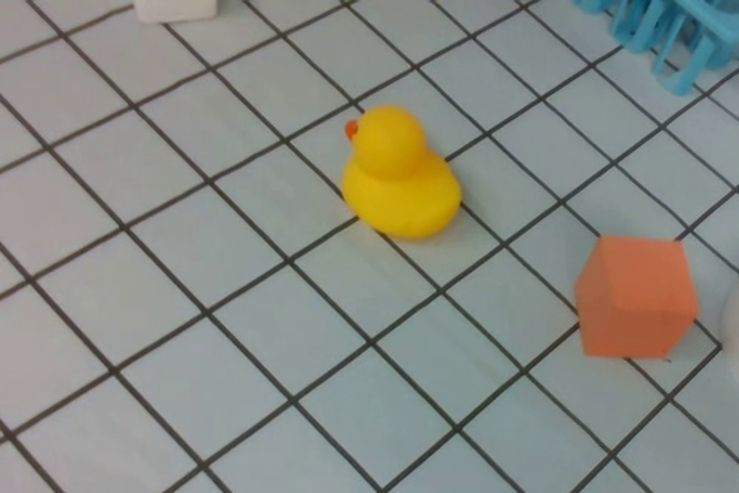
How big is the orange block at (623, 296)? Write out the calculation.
True size ≈ 5.3 cm
Opposite edges: (576, 296), (696, 296)
Size in pixels = 696 - 576 = 120 px
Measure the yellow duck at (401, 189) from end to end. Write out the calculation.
True size ≈ 5.6 cm
Opposite edges: (354, 120), (432, 234)
Size in pixels = √((432 - 354)² + (234 - 120)²) = 138 px
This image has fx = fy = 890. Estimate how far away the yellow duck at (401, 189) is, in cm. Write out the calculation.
Distance from the camera = focal length × true size / size in pixels = 890 × 5.6 / 138 = 36.1 cm
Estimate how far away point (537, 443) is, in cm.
35.3
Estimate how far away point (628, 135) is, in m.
0.450
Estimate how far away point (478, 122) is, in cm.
43.0
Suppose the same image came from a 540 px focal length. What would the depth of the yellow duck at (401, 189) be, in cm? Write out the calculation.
Distance from the camera = focal length × true size / size in pixels = 540 × 5.6 / 138 = 21.9 cm
